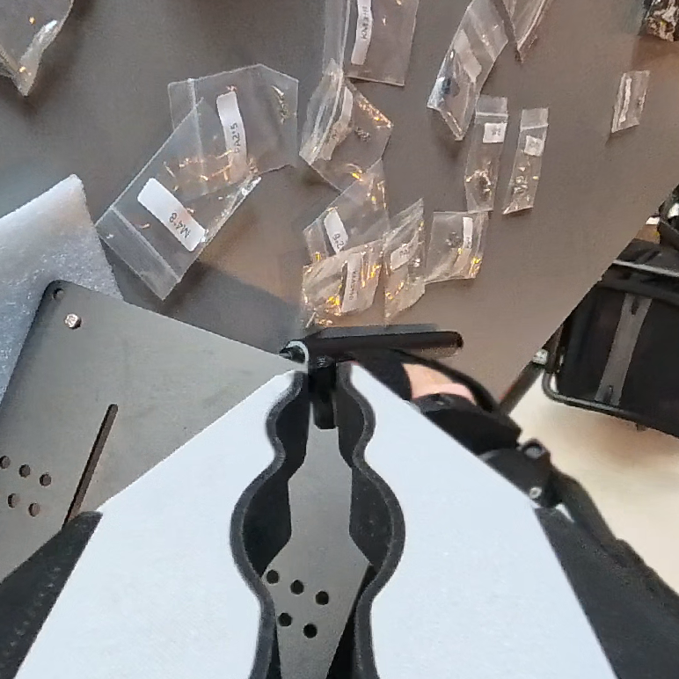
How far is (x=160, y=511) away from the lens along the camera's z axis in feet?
0.305

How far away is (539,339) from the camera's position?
0.595 meters

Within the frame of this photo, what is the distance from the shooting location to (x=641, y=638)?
73 millimetres

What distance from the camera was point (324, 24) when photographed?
0.310m

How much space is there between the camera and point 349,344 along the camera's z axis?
0.280m
